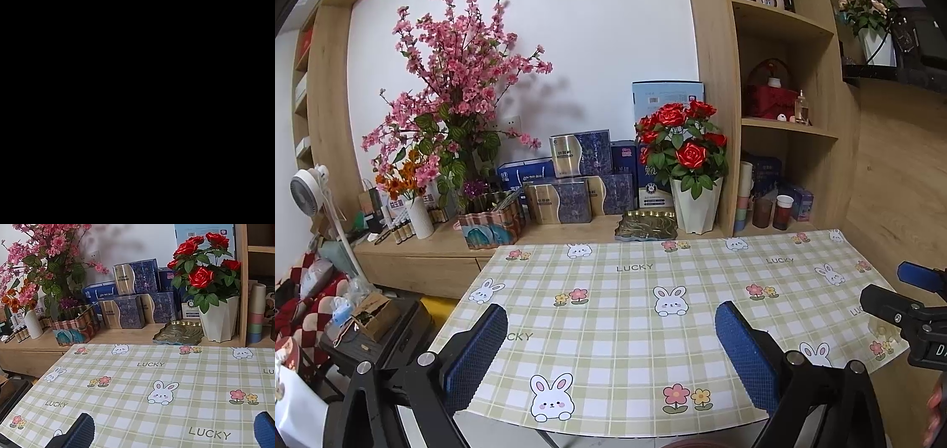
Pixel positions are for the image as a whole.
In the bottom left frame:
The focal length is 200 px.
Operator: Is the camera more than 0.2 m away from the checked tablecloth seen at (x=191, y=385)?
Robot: yes
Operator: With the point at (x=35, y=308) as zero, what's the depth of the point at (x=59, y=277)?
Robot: Just about -0.311 m.
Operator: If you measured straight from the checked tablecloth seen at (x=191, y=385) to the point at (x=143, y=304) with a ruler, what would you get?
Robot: Somewhere around 0.572 m.
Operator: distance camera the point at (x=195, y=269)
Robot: 0.614 m, roughly.
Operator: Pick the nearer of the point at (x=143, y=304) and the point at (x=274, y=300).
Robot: The point at (x=274, y=300) is nearer.
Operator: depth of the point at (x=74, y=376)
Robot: Close to 0.698 m.
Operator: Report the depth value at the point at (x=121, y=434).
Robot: It's about 0.434 m away.
